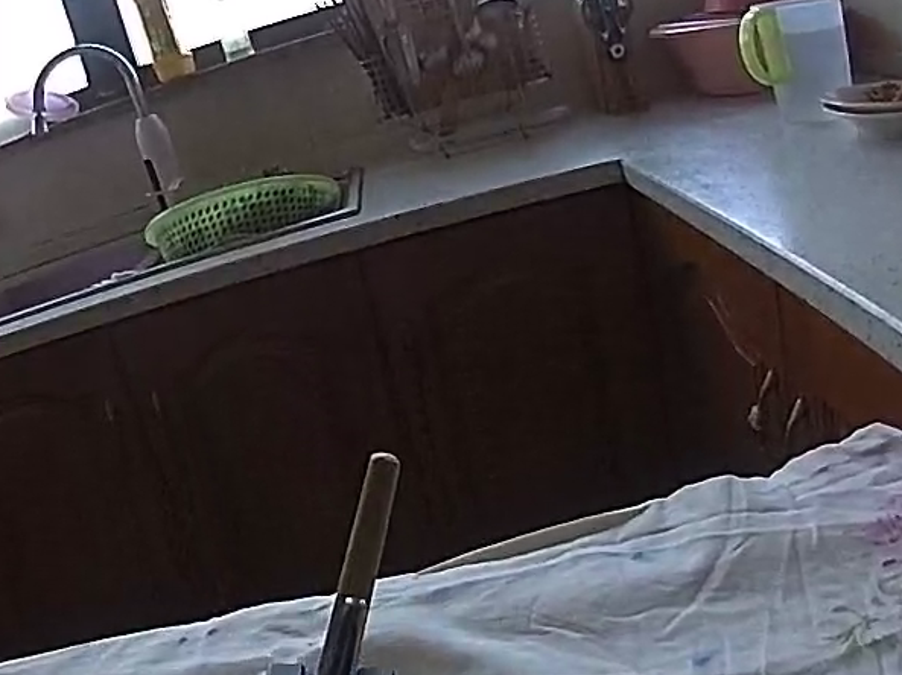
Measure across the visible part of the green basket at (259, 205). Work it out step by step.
True span ≈ 28.9 cm
Edge pixels: (147, 241), (339, 182)
Apparent span = √((339 − 147)² + (241 − 182)²) = 201 px
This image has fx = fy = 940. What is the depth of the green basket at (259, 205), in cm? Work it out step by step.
Distance = focal length × true span / apparent span = 940 × 28.9 / 201 = 135.2 cm
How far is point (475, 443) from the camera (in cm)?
126.7
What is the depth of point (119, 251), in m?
1.594
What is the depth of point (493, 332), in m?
1.197
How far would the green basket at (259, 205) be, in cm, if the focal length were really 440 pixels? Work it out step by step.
Distance = focal length × true span / apparent span = 440 × 28.9 / 201 = 63.3 cm
